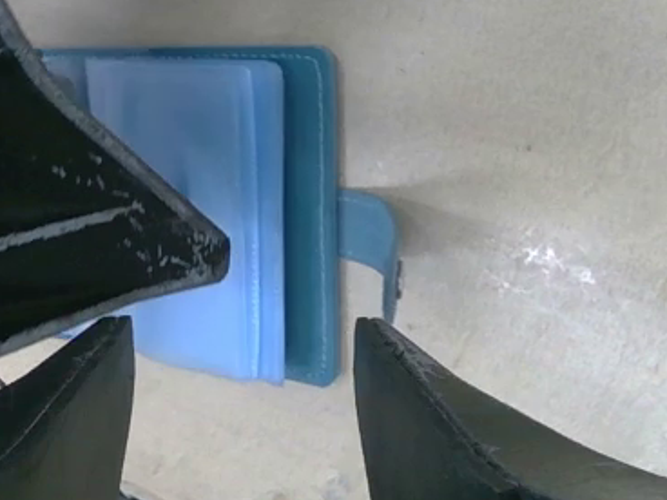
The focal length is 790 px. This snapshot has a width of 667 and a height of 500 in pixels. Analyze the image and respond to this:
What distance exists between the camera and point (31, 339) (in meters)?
0.165

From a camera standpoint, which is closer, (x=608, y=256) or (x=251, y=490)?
(x=608, y=256)

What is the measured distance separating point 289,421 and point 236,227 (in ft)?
0.238

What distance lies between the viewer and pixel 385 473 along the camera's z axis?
0.386 feet

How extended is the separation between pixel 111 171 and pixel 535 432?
0.113 metres

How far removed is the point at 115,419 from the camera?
12.6 cm

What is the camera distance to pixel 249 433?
0.271 metres

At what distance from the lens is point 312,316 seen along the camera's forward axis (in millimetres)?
239

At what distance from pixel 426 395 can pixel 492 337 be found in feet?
0.438

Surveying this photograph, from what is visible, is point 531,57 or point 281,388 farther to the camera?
point 281,388

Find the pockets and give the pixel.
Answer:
(193, 194)

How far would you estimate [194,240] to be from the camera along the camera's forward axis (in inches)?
7.59

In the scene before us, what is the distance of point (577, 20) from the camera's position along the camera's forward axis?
0.651 ft

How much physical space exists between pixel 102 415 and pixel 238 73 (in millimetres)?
126

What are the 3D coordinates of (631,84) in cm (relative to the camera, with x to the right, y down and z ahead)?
(7.3, -4.1, 19.9)

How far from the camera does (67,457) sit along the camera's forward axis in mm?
94

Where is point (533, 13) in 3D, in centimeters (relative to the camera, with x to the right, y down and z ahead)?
(5.0, -6.0, 20.1)

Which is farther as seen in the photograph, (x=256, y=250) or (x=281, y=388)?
(x=281, y=388)
